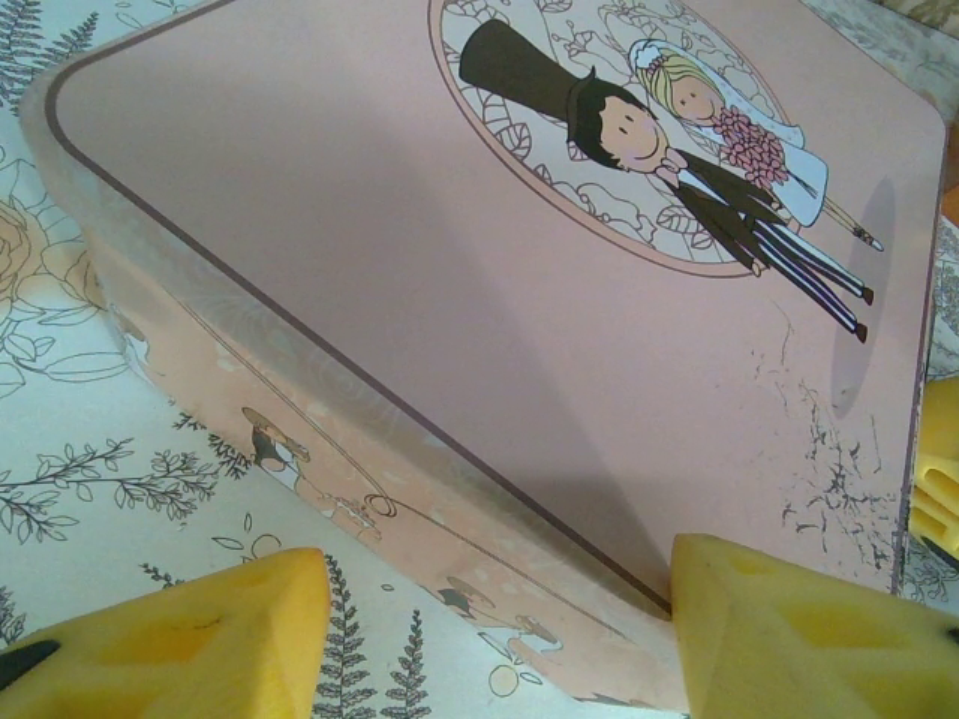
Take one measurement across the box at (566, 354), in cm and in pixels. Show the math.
Physical size ≈ 19.9 cm
Edge pixels: (129, 354), (923, 354)
Size in the image = 923 - 129 = 794 px
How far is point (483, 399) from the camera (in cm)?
9.8
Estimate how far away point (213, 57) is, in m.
0.11
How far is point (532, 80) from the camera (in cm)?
13.8
